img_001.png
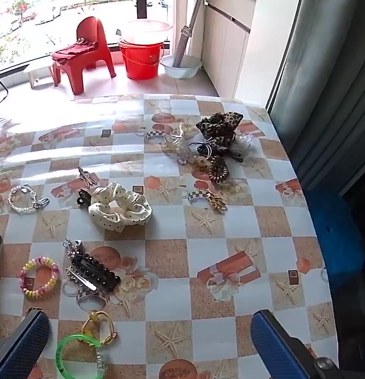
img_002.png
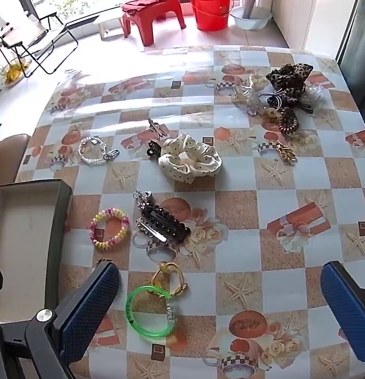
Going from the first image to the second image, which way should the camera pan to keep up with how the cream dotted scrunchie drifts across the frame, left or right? right
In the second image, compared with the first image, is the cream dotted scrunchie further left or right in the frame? right
